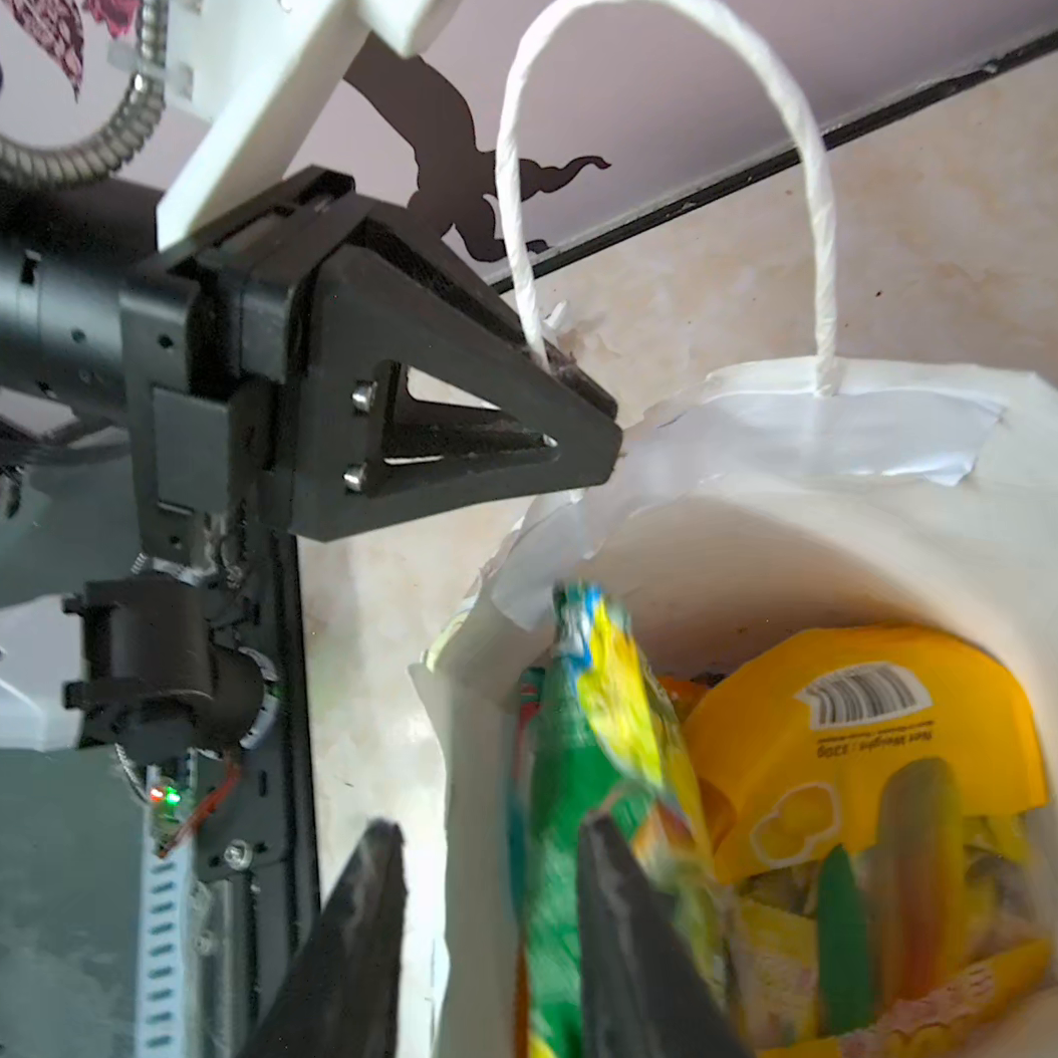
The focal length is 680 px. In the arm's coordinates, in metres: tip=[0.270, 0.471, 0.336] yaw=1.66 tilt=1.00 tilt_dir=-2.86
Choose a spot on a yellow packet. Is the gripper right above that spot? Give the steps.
Yellow packet: at (749, 748)
Where the gripper would land: (664, 876)
Offset right in the image: about 0.045 m
Offset up in the image: about 0.037 m
Image right, in the arm's axes = (cos(yaw), sin(yaw)) = (cos(1.66), sin(1.66)) = (-0.089, 0.996)
Image up, in the arm's axes = (-sin(yaw), cos(yaw)) = (-0.996, -0.089)
Move = offset right * image right + offset up * image up = 0.045 * (-0.089, 0.996) + 0.037 * (-0.996, -0.089) = (-0.041, 0.042) m
Target = tip + move = (0.270, 0.471) + (-0.041, 0.042) = (0.229, 0.513) m
Length of the move = sqrt((-0.041)^2 + 0.042^2) = 0.059 m
Lined up (within 0.02 m)? 0.059 >= 0.02, so no
